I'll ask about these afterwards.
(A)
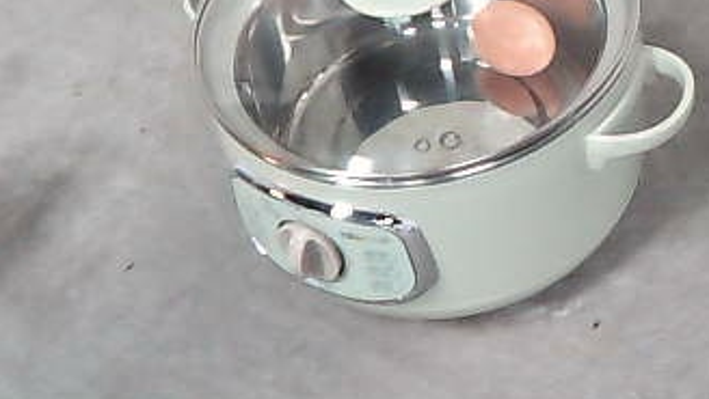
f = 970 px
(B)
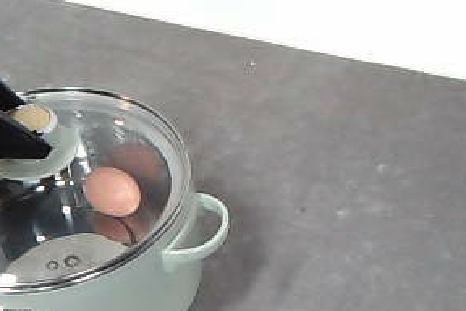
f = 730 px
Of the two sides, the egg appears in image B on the left.
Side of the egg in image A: right.
